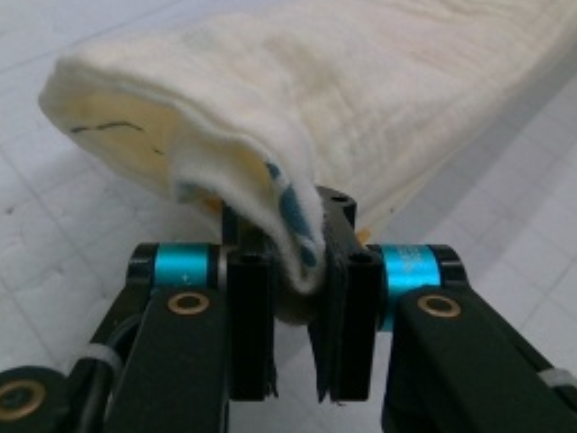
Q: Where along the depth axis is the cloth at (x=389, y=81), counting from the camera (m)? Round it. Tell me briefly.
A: The distance from the camera to the cloth at (x=389, y=81) is 0.15 m.
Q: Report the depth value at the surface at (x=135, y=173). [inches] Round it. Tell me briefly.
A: Measured from the camera, the surface at (x=135, y=173) is 5 in away.
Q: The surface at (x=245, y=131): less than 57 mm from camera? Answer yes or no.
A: no
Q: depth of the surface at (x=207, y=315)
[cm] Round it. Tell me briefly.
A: The z-distance from the camera to the surface at (x=207, y=315) is 7 cm.
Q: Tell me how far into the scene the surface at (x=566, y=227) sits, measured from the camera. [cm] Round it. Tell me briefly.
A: The surface at (x=566, y=227) sits 17 cm from the camera.
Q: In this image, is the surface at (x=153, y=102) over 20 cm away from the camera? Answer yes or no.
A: no
